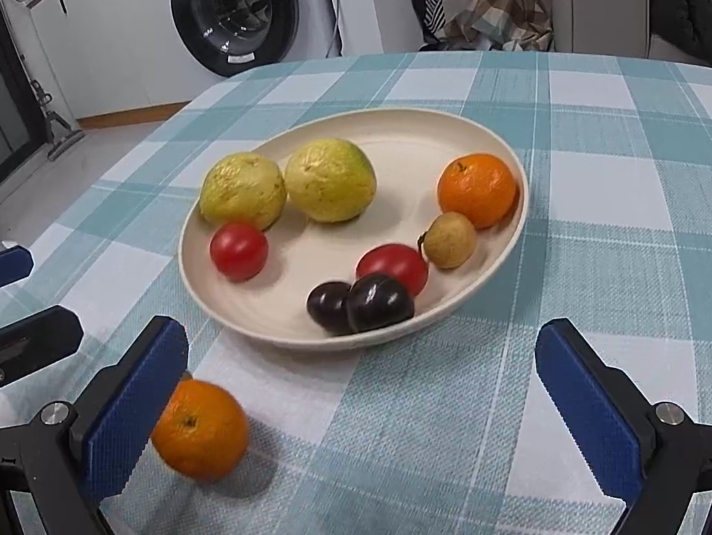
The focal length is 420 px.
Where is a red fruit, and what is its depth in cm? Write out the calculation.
Location: (397, 260)
Endpoints: (365, 255), (427, 277)
Span in the image = √((427 - 365)² + (277 - 255)²) = 66 px
Physical span ≈ 2.9 cm
Distance from the camera = focal length · physical span / span in the image = 420 · 2.9 / 66 = 18.5 cm
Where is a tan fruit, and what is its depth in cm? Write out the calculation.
Location: (446, 241)
Endpoints: (431, 225), (468, 257)
Span in the image = √((468 - 431)² + (257 - 225)²) = 49 px
Physical span ≈ 2.3 cm
Distance from the camera = focal length · physical span / span in the image = 420 · 2.3 / 49 = 19.7 cm
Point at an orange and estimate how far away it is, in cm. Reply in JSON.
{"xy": [202, 431], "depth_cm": 12.7}
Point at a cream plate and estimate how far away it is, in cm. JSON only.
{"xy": [409, 145], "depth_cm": 28.9}
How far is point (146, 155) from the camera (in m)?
0.403
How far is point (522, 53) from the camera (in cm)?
41.4
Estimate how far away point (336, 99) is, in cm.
40.2
